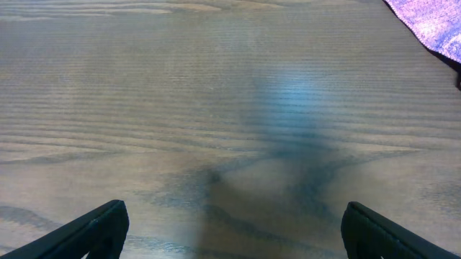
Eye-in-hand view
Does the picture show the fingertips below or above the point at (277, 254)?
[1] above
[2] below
[1] above
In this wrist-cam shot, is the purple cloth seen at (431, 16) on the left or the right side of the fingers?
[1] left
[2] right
[2] right
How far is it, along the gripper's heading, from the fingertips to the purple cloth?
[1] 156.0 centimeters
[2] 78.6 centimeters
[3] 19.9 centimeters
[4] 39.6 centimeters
[3] 19.9 centimeters
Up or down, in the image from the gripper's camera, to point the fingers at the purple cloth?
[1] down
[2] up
[2] up
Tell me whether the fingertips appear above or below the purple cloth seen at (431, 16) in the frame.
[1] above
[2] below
[2] below
